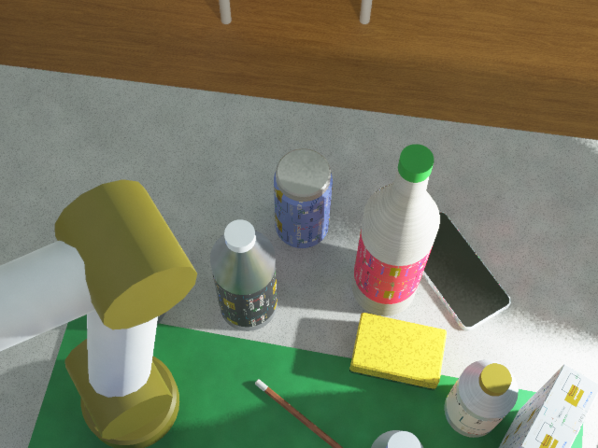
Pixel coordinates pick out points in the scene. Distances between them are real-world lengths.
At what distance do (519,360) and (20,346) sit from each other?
0.57 meters

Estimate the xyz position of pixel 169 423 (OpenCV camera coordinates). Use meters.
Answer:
(-0.140, 0.215, 0.929)

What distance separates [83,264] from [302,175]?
35.2 cm

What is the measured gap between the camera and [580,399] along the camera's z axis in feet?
2.58

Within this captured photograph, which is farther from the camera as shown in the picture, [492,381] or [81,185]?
[81,185]

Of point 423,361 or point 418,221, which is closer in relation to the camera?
point 418,221

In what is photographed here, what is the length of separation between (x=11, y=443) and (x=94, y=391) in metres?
0.17

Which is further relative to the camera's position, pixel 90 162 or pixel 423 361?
pixel 90 162

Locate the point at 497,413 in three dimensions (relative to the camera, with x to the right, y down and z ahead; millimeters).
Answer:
(199, 191, 864)

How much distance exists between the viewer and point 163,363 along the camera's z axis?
37.31 inches

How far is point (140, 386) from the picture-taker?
83.7cm

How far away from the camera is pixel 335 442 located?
93.7 cm

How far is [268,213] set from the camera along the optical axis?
106.8 centimetres

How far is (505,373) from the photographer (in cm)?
84.5

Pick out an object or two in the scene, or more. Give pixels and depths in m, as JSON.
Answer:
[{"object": "bottle", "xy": [245, 276], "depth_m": 0.870}, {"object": "jar", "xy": [302, 198], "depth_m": 0.929}]

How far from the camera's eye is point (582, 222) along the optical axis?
3.497 ft

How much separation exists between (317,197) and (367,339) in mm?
170

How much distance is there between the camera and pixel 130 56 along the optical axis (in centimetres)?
230.6
